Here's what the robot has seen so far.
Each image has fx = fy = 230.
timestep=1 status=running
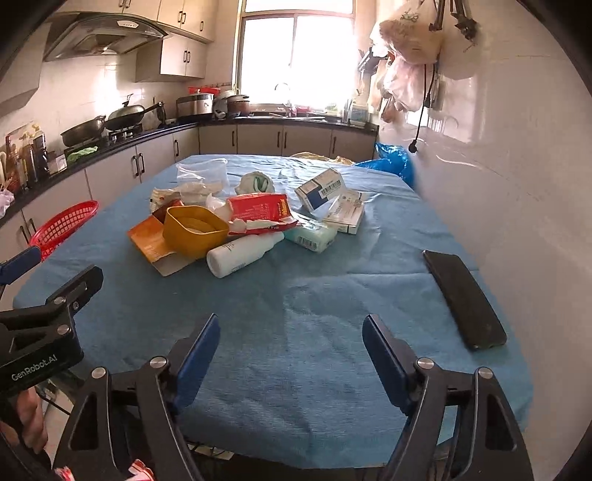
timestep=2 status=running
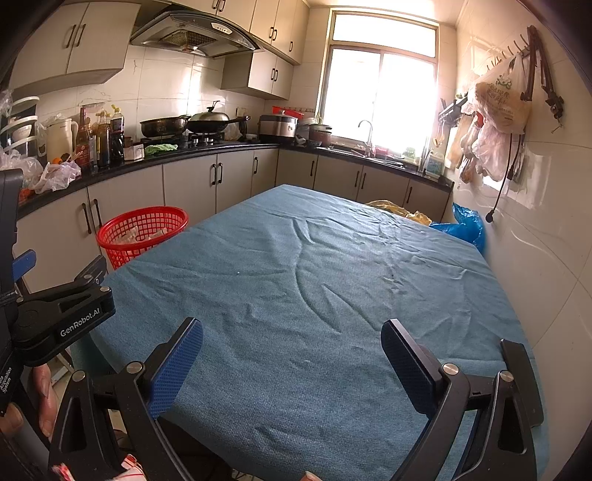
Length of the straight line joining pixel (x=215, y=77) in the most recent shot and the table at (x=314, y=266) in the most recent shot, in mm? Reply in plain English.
They're about 1963 mm apart.
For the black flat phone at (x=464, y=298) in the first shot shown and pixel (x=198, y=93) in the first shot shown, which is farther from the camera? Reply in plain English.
Pixel (x=198, y=93) in the first shot shown is deeper.
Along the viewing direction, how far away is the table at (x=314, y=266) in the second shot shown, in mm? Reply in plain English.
The table at (x=314, y=266) in the second shot shown sits about 353 mm away.
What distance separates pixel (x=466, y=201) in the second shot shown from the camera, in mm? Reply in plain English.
Depth: 1005 mm.
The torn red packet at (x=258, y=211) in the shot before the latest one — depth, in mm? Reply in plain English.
Somewhere near 272 mm.
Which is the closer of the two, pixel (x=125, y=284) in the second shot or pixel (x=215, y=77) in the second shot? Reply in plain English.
I'd say pixel (x=125, y=284) in the second shot.
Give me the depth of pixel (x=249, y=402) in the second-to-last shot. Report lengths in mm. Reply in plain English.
128 mm or so.
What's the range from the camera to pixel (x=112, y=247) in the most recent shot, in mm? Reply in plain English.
The camera is 299 mm from pixel (x=112, y=247) in the most recent shot.
